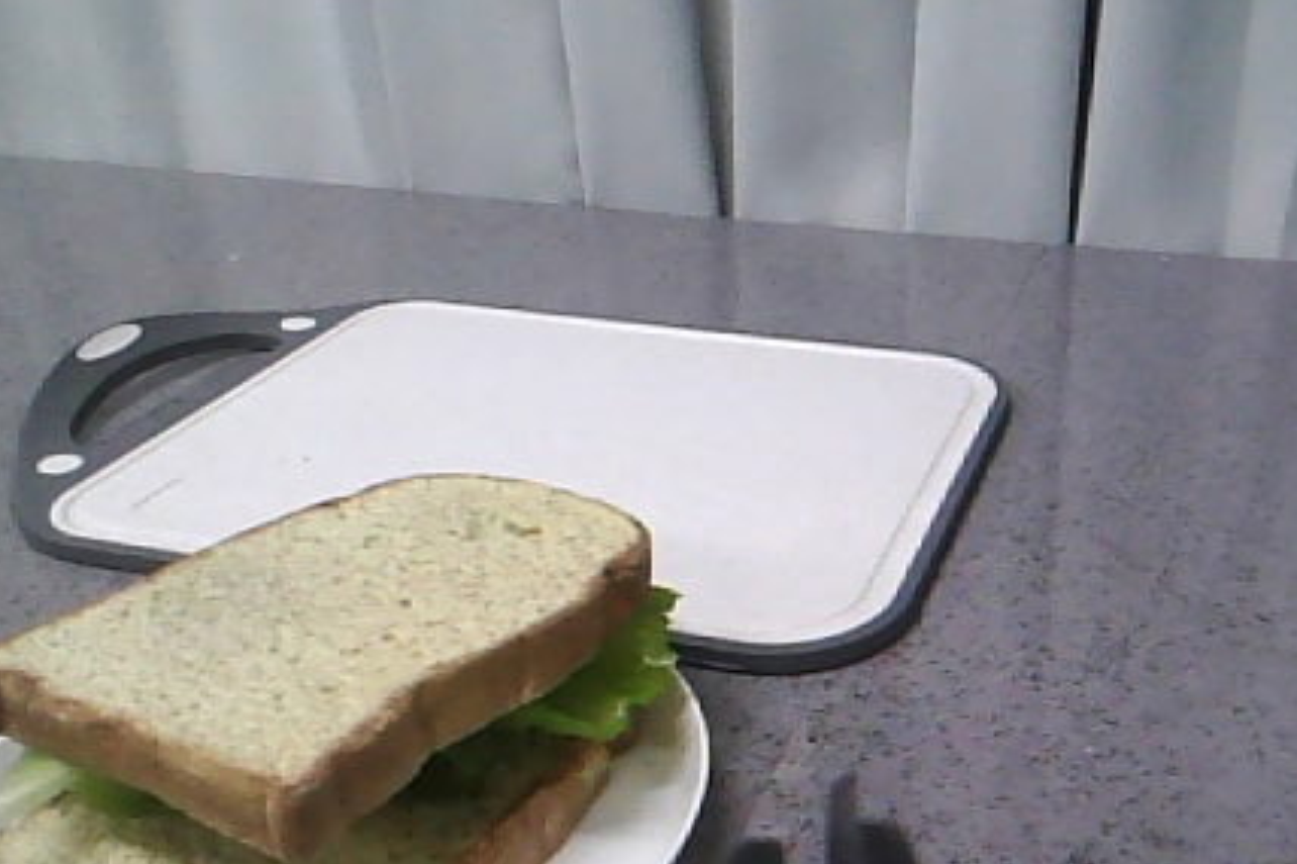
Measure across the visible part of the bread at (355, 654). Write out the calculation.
Real span ≈ 13.8 cm
Opposite edges: (105, 772), (637, 522)
Apparent span = √((637 − 105)² + (772 − 522)²) = 588 px
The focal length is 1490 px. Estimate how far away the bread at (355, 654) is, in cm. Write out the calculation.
Depth = focal length × real span / apparent span = 1490 × 13.8 / 588 = 35.0 cm
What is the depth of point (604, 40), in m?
0.809
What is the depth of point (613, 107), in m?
0.828
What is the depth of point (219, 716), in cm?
31.6
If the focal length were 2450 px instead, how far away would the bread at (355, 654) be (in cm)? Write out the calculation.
Depth = focal length × real span / apparent span = 2450 × 13.8 / 588 = 57.5 cm
